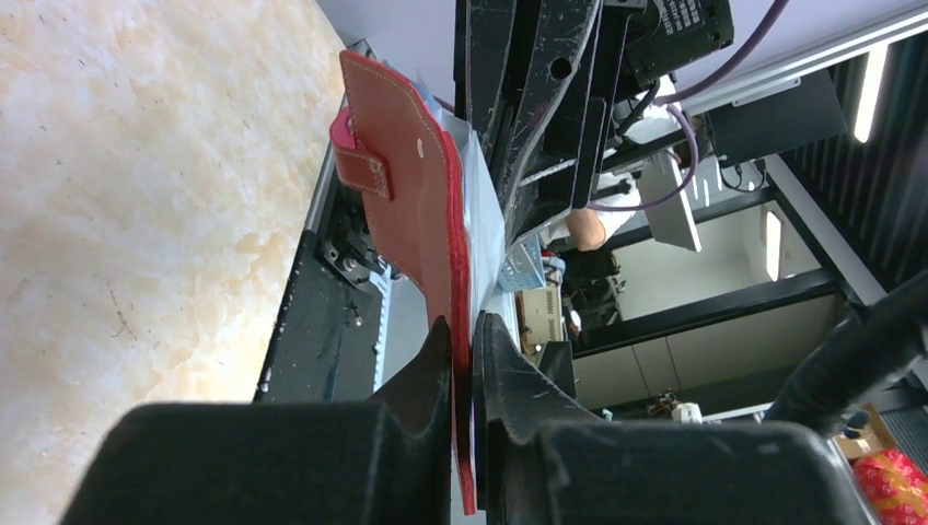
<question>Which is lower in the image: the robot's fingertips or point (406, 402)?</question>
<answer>Point (406, 402).</answer>
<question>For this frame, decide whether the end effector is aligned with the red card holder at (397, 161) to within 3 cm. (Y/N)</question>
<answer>N.</answer>
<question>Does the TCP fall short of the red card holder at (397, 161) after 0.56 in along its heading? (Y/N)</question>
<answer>Y.</answer>
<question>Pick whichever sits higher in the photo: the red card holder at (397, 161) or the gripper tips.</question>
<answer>The red card holder at (397, 161).</answer>
